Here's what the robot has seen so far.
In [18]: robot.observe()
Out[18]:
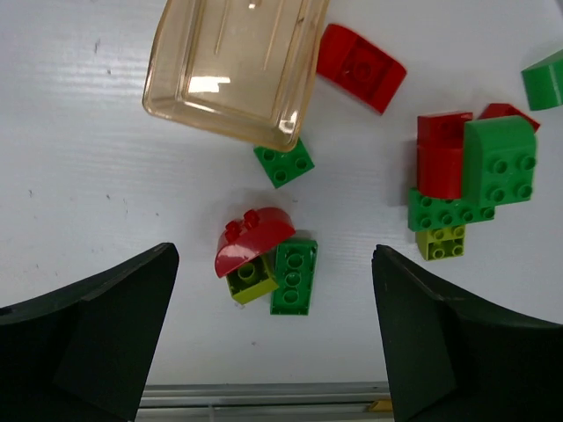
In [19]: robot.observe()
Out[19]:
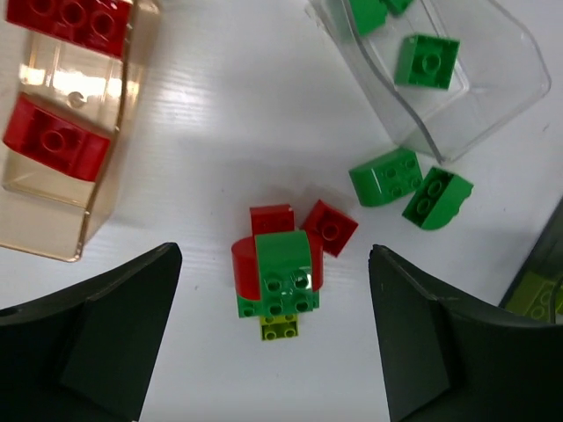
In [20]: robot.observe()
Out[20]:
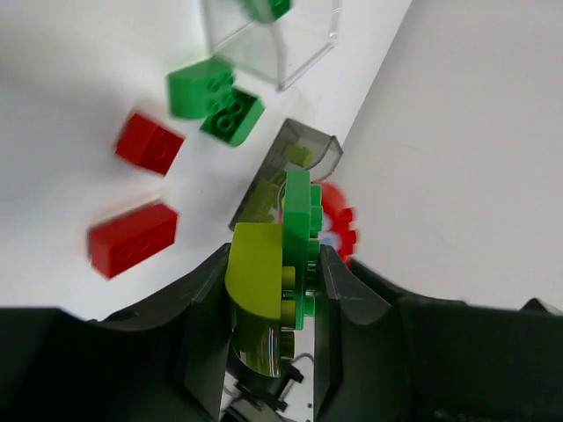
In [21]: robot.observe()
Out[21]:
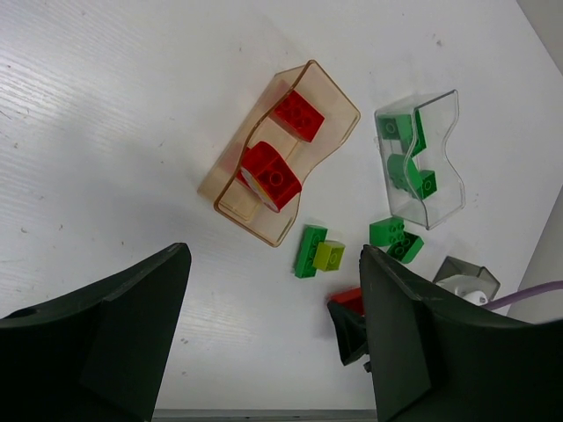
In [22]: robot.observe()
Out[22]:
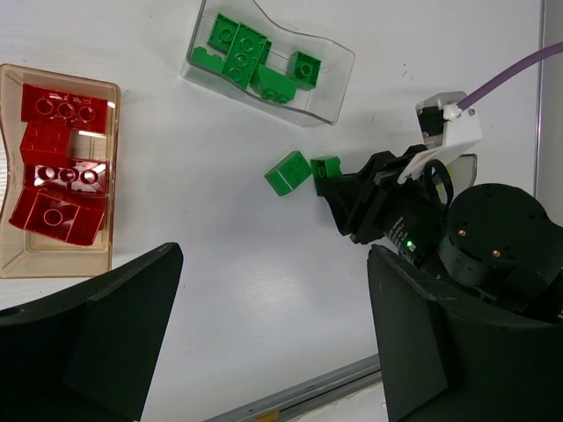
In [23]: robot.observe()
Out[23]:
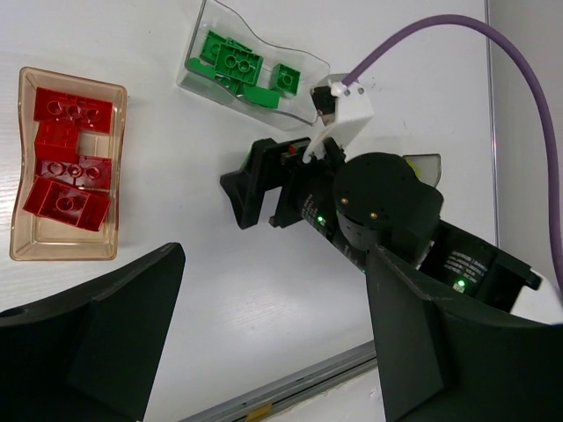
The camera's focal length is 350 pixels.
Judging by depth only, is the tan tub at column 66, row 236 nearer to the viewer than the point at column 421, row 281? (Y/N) N
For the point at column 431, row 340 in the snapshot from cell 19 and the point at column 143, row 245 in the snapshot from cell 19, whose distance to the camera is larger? point at column 143, row 245 in the snapshot from cell 19
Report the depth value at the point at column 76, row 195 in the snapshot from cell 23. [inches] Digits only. 11.7
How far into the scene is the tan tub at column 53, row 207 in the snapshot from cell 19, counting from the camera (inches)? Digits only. 9.7
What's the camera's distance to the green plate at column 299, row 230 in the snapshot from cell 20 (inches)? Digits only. 4.8
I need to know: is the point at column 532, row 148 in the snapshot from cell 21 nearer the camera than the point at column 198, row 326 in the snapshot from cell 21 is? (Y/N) N
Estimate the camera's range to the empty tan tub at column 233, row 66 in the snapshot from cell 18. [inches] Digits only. 8.9
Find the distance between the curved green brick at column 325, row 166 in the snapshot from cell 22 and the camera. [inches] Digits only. 15.8
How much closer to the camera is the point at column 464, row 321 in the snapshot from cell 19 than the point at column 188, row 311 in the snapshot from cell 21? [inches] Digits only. 12.0
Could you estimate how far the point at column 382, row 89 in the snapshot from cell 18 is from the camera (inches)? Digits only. 8.8
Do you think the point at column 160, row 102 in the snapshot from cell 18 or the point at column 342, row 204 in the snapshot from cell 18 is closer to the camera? point at column 160, row 102 in the snapshot from cell 18
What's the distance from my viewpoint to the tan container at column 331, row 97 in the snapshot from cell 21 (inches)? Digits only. 13.5
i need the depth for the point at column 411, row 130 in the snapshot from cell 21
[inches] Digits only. 16.0
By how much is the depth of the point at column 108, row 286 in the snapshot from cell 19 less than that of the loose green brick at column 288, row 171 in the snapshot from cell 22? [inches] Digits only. 11.6
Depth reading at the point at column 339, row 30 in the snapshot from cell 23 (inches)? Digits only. 19.4
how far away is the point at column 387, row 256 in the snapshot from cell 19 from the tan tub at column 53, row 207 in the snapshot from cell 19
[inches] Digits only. 9.3
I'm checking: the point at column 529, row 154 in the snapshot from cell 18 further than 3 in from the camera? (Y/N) Y
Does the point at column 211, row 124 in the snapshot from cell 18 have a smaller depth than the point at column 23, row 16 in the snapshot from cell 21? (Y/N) Y
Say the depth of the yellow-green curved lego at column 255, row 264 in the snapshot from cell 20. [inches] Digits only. 4.7
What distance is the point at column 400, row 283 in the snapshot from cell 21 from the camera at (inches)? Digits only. 3.8
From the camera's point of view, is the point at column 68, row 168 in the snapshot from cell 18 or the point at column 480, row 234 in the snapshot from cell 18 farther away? point at column 480, row 234 in the snapshot from cell 18
